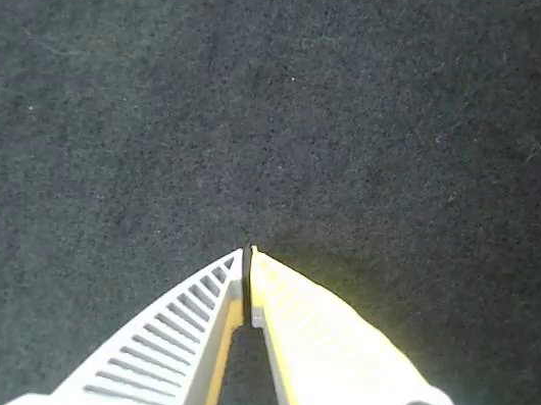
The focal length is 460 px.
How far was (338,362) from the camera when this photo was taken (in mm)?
84

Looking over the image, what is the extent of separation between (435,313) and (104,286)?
0.313 ft

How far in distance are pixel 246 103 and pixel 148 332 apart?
7.2cm

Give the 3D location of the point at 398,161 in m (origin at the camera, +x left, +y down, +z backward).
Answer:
(-0.037, -0.012, -0.135)

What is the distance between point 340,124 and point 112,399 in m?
0.093

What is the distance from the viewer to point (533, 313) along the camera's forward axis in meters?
0.132

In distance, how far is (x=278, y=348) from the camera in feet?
0.297

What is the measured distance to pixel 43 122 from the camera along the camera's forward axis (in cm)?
13.9

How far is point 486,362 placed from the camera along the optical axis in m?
0.132

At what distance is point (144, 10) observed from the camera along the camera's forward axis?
0.139 metres

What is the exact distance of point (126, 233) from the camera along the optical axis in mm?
137

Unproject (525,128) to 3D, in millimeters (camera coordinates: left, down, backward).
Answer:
(-74, -22, -135)

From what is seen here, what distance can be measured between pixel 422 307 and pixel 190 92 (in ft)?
0.302

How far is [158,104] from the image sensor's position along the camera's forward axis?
138 millimetres

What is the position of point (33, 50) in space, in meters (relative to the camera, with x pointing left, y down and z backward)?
(0.072, -0.046, -0.140)

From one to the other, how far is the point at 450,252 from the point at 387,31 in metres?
0.067

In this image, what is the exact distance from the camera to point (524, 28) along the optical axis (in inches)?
5.35

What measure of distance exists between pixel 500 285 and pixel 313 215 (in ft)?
0.184
